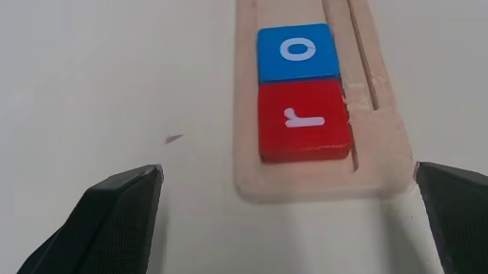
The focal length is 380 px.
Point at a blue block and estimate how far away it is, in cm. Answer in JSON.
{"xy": [293, 51], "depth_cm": 14.2}
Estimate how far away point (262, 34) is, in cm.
15.0
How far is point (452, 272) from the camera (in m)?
0.09
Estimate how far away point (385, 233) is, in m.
0.11
